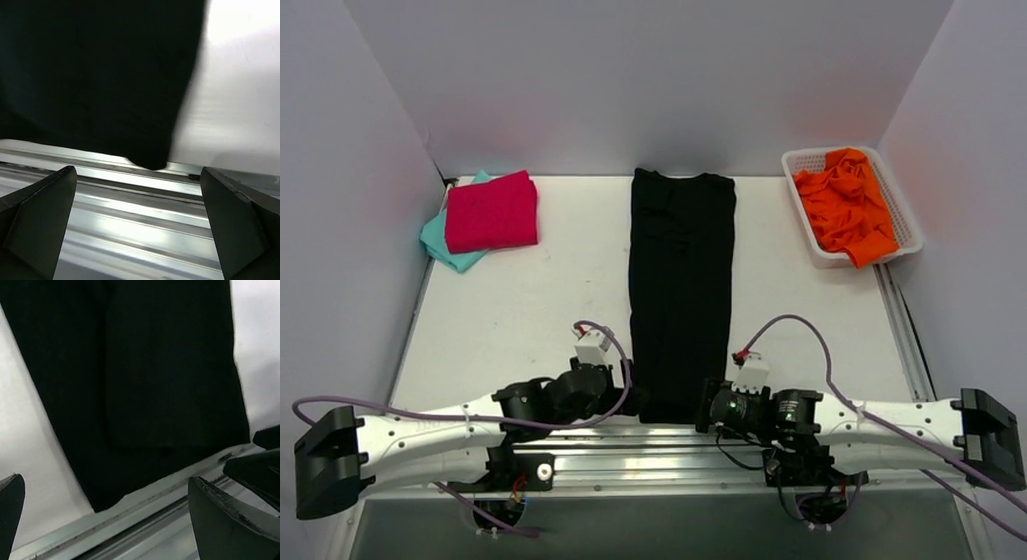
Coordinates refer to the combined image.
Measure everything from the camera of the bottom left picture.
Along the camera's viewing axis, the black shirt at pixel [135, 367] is 22.8 cm out.
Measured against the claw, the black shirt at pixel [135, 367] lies right.
